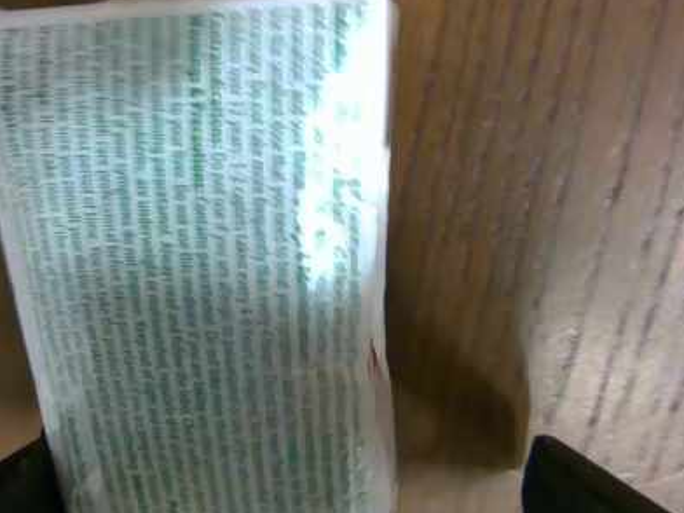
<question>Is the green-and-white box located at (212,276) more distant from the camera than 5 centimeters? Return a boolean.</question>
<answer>True</answer>
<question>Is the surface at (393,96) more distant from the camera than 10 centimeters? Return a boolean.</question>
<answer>False</answer>
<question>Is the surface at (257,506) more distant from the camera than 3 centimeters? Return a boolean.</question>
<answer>True</answer>
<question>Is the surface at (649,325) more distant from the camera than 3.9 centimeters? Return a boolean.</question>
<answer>True</answer>
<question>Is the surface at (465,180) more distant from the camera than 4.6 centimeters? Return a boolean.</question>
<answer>True</answer>
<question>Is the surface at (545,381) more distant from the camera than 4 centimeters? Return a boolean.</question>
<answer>True</answer>
